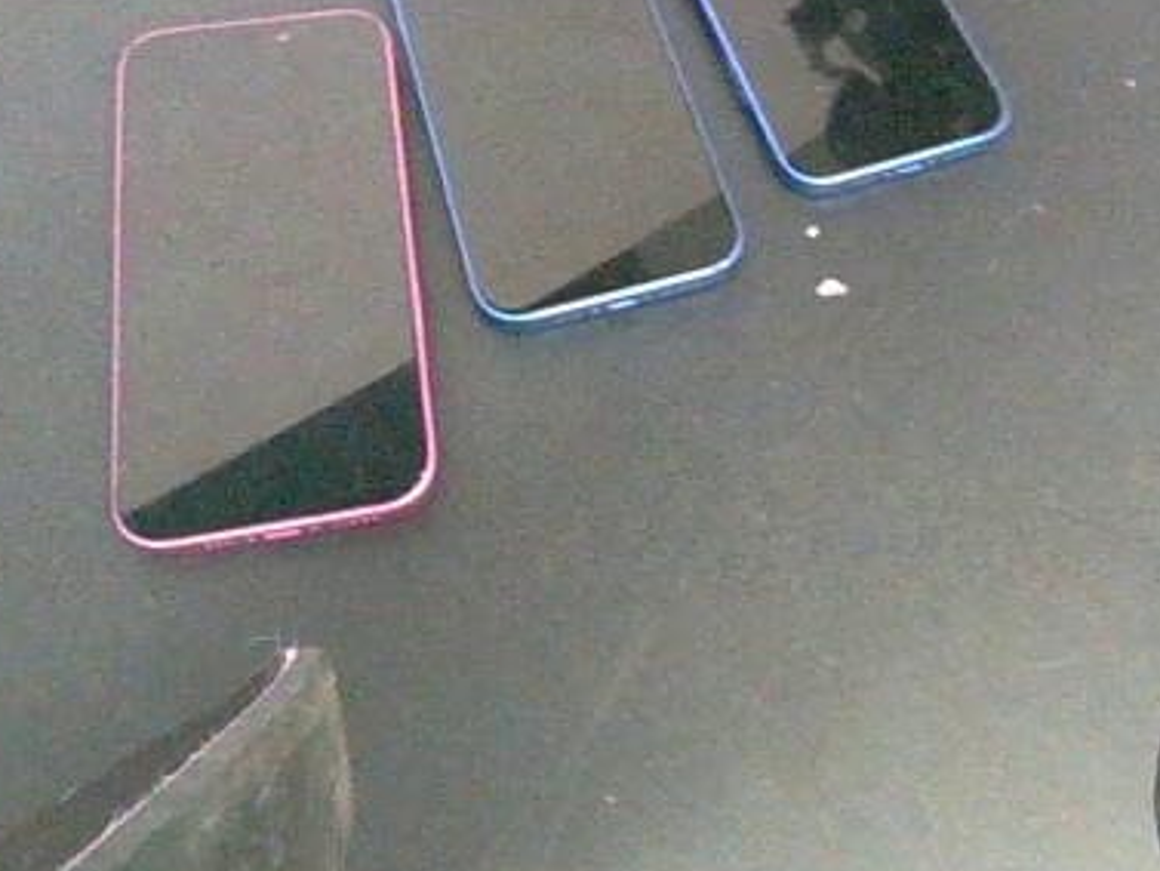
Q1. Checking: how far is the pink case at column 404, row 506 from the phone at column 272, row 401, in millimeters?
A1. The distance is about 44 mm.

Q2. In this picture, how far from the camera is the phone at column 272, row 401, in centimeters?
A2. Depth: 28.8 cm.

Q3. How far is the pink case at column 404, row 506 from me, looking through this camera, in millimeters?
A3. Estimated at 275 mm.

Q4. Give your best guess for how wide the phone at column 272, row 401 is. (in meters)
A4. It's about 0.072 m across.

